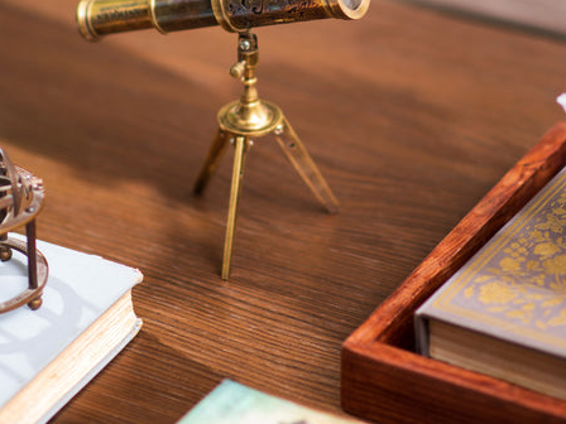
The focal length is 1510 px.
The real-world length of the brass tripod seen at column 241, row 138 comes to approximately 13 cm.
